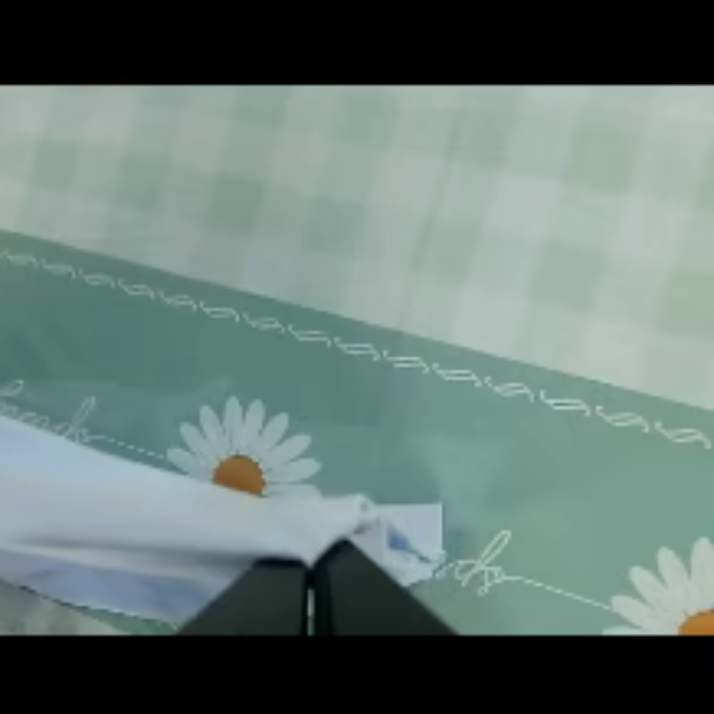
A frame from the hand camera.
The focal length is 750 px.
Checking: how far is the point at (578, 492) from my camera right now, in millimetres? Approx. 485mm.
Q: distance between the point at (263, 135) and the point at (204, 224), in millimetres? Approx. 78mm.
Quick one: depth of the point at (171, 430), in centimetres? Approx. 54.9cm.
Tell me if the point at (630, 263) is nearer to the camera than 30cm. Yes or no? No.
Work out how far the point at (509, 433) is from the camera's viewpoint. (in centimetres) Approx. 49.8cm.
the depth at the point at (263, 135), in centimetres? Approx. 55.8cm.
